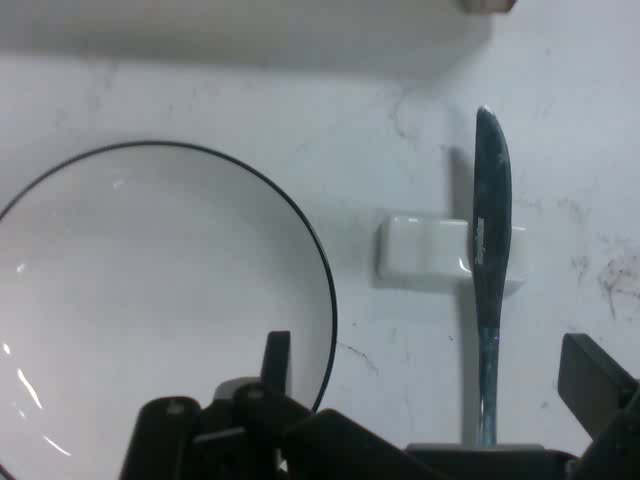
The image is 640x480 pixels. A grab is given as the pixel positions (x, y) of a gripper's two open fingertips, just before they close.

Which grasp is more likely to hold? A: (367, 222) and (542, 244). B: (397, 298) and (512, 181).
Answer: A

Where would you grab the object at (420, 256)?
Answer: [[438, 189], [541, 298]]

